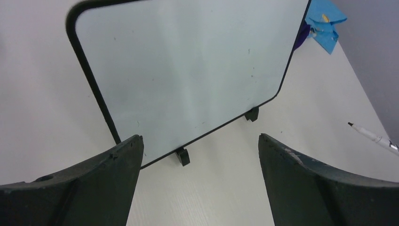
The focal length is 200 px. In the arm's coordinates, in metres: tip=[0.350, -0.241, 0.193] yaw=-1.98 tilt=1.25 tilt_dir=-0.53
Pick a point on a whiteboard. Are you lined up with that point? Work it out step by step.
Whiteboard: pixel (188, 61)
Going straight down, the gripper lands at: (160, 164)
Gap right in the picture ≈ 0.001 m
Gap up in the picture ≈ 0.092 m
Picture right, in the arm's axes = (cos(yaw), sin(yaw)) = (cos(-1.98), sin(-1.98)) = (-0.398, -0.917)
Picture up, in the arm's axes = (-sin(yaw), cos(yaw)) = (0.917, -0.398)
Move = gap right · picture right + gap up · picture up = 0.001 · (-0.398, -0.917) + 0.092 · (0.917, -0.398) = (0.084, -0.038) m
New position = tip + move = (0.350, -0.241) + (0.084, -0.038) = (0.434, -0.279) m
Distance to move = √(0.084² + (-0.038)²) = 0.092 m
Lined up (within 0.02 m)? 0.092 ≥ 0.02, so no
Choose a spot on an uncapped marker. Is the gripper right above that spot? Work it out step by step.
Uncapped marker: pixel (374, 136)
Going straight down, the gripper lands at: (160, 164)
Gap right in the picture ≈ 0.209 m
Gap up in the picture ≈ 0.019 m
Picture right, in the arm's axes = (cos(yaw), sin(yaw)) = (cos(-1.98), sin(-1.98)) = (-0.398, -0.917)
Picture up, in the arm's axes = (-sin(yaw), cos(yaw)) = (0.917, -0.398)
Move = gap right · picture right + gap up · picture up = 0.209 · (-0.398, -0.917) + 0.019 · (0.917, -0.398) = (-0.066, -0.199) m
New position = tip + move = (0.350, -0.241) + (-0.066, -0.199) = (0.284, -0.440) m
Distance to move = √((-0.066)² + (-0.199)²) = 0.210 m
Lined up (within 0.02 m)? 0.210 ≥ 0.02, so no
